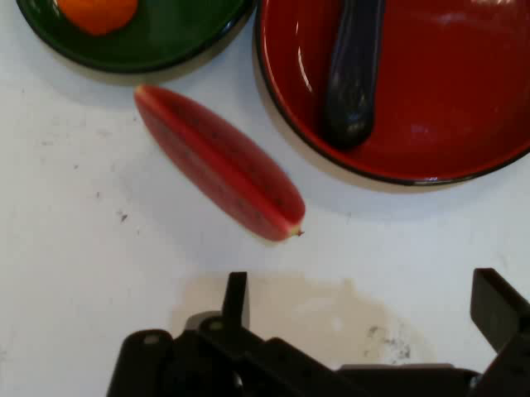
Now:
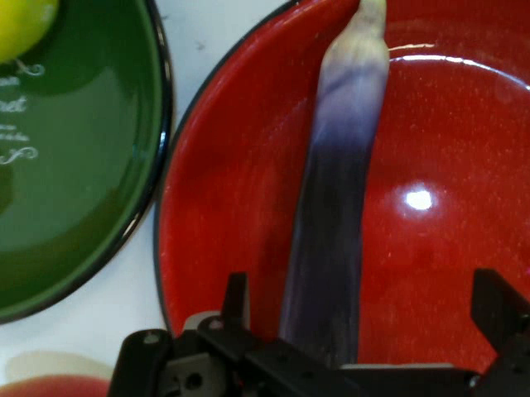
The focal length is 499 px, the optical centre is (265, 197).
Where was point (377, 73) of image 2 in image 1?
out of view
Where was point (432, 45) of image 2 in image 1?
out of view
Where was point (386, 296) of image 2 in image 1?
[395, 73]
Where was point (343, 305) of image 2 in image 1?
[369, 49]
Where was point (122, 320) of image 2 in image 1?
[224, 91]
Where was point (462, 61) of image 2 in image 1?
out of view
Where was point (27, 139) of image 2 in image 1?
out of view
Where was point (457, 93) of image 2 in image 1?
out of view
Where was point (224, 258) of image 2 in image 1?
[293, 48]
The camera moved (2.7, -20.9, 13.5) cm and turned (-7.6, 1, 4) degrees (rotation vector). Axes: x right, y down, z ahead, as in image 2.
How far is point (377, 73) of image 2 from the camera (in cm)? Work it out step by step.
In image 1: out of view, so can't triangulate
Depth by eye ~ 21.8 cm
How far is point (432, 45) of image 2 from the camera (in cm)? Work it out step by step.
In image 1: out of view, so can't triangulate
Depth by eye ~ 24.4 cm
